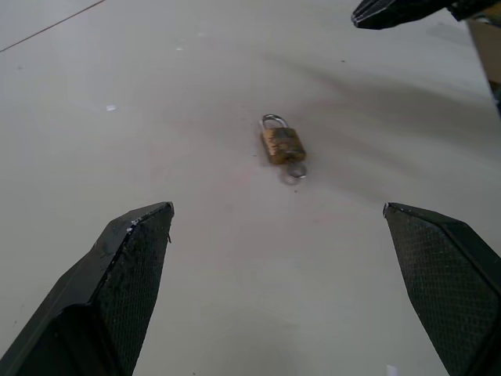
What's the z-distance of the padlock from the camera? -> 188 millimeters.
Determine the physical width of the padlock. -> 23 millimeters.
